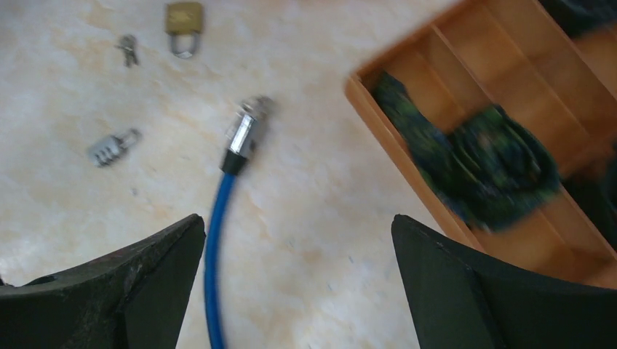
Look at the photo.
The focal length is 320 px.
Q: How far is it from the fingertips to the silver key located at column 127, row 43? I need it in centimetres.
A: Approx. 31.8 cm.
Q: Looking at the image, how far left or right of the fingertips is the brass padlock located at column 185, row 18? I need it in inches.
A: Left by 4.9 in.
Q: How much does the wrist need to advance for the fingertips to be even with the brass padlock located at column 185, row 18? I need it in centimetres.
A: Approx. 25.9 cm.
